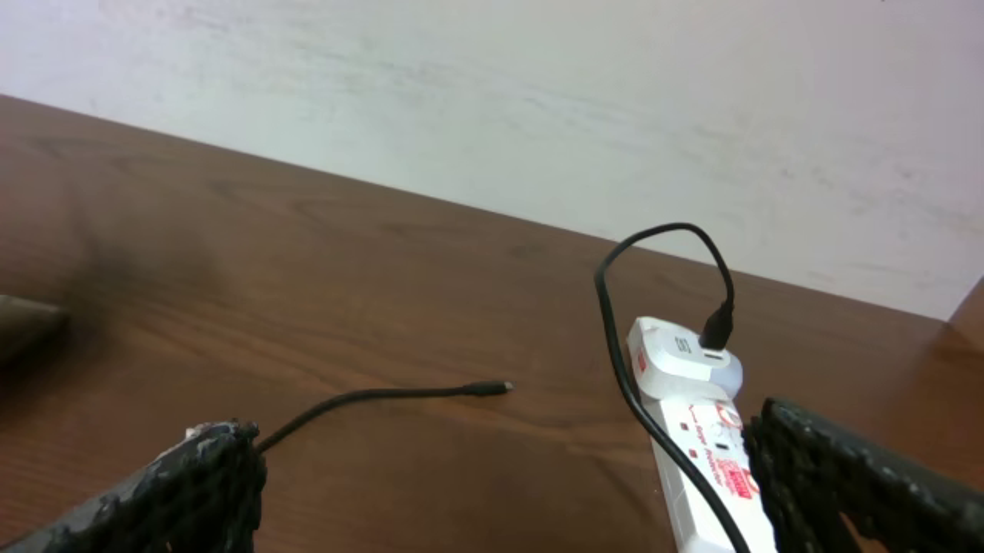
How deep is the black plug at 718,324 relative to the fingertips, in the gripper's pointing direction?
Answer:
23.2 cm
For the next grasp on the black plug at 718,324, shift left or shift right?
Answer:
right
